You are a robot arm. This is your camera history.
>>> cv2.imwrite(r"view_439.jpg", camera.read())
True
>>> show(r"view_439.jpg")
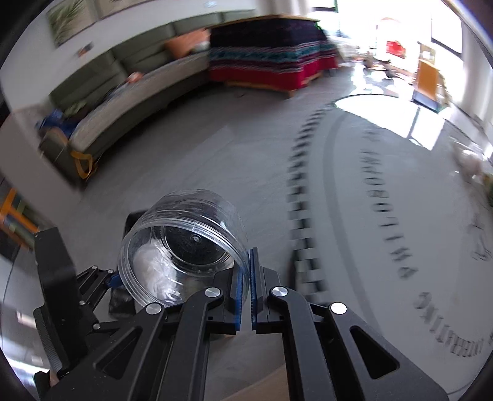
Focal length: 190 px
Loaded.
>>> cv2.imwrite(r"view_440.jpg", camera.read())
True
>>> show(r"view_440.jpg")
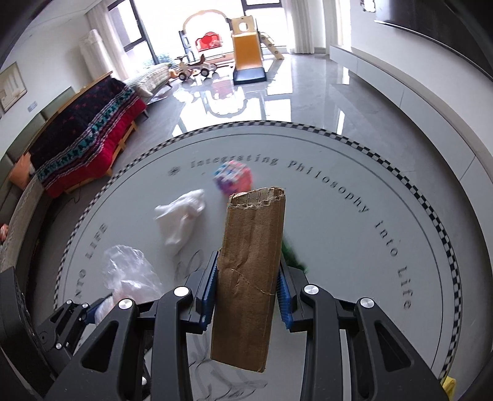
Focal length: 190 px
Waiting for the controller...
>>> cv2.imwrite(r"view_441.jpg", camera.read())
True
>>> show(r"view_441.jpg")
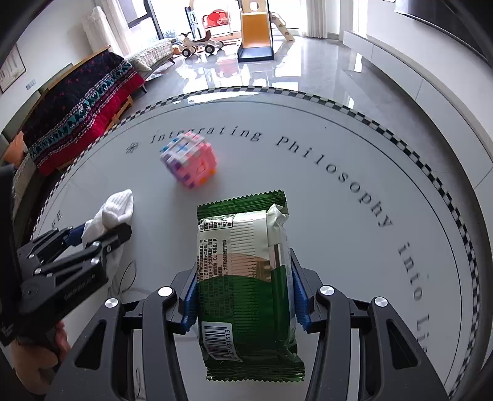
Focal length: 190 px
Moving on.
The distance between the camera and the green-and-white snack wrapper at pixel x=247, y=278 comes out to 83 mm.
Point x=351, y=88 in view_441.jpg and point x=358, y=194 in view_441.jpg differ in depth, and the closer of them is point x=358, y=194 in view_441.jpg.
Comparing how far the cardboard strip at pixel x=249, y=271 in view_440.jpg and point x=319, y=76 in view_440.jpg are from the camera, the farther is point x=319, y=76 in view_440.jpg.
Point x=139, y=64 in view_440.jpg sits 2282 mm from the camera.
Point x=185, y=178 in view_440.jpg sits 325 mm from the camera.
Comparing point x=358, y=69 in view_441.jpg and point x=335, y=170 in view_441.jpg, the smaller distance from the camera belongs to point x=335, y=170 in view_441.jpg.
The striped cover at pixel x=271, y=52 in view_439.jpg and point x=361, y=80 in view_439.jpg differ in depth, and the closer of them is the striped cover at pixel x=271, y=52 in view_439.jpg.
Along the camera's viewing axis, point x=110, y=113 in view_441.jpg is 997 mm out.
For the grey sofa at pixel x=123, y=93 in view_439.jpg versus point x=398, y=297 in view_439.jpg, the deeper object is the grey sofa at pixel x=123, y=93 in view_439.jpg.
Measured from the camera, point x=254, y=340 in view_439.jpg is 461 mm away.
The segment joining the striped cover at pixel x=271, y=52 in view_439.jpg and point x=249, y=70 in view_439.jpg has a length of 269 mm.
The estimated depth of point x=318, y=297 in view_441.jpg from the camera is 71 mm.
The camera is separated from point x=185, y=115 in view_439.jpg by 1330 mm.
